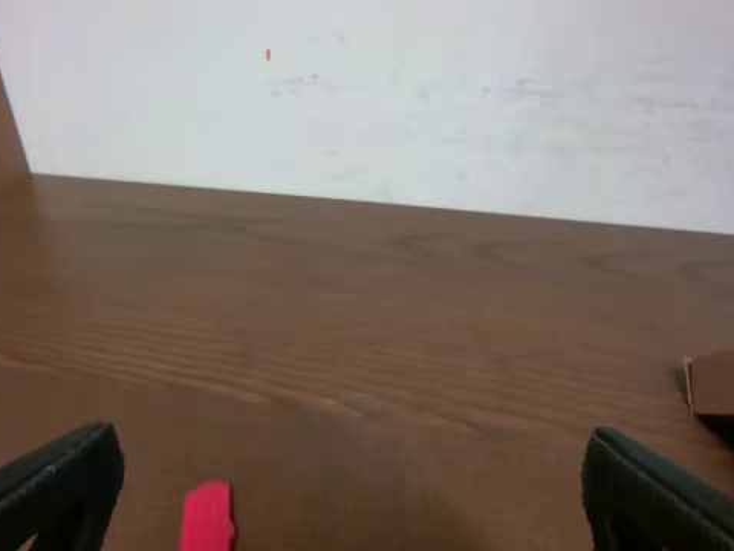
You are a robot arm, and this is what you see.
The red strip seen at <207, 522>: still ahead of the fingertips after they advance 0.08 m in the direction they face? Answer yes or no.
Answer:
Yes.
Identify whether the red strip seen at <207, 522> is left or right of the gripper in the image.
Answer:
Left.
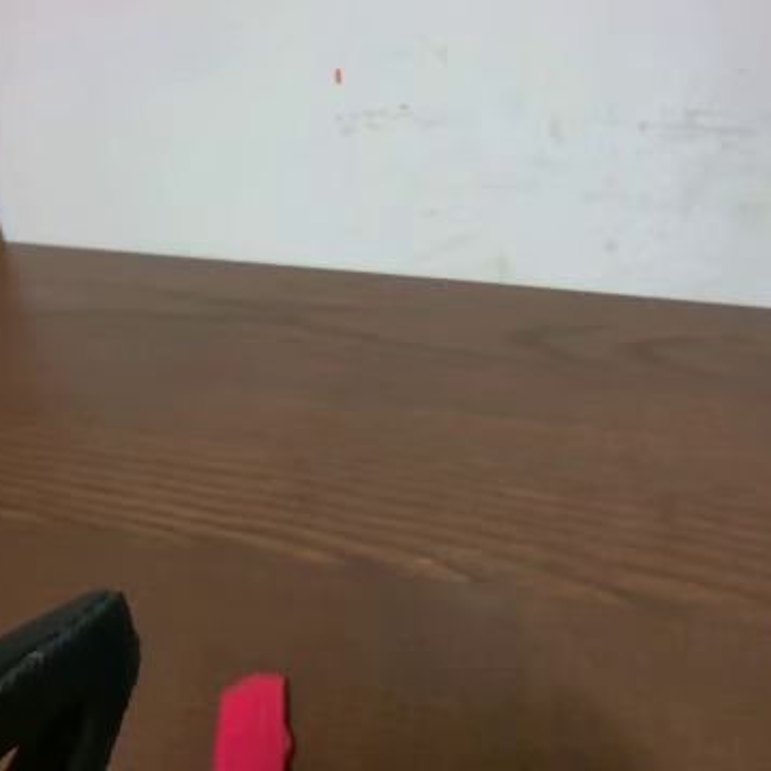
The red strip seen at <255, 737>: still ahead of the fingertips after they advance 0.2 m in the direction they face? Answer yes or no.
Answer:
No.
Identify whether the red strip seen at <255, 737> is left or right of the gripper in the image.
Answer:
Left.
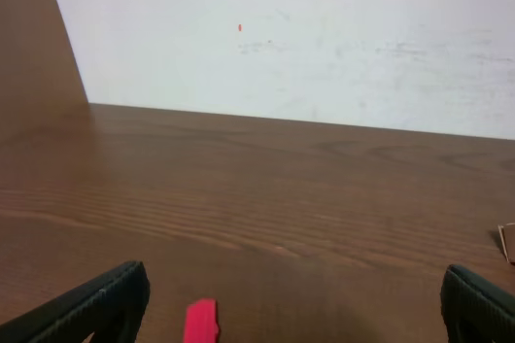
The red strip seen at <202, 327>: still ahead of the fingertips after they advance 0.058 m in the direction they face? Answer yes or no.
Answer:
Yes.
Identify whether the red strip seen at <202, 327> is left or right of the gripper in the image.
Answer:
Left.
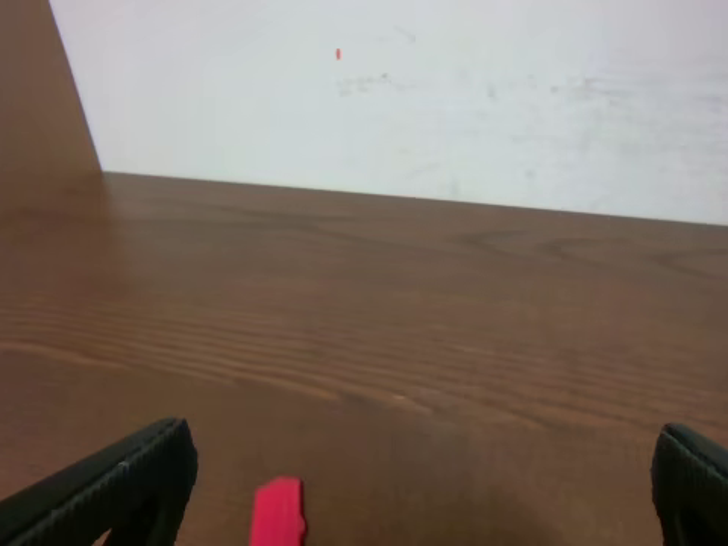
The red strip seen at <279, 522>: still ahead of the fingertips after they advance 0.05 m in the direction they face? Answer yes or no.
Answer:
Yes.
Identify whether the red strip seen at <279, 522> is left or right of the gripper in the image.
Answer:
Left.
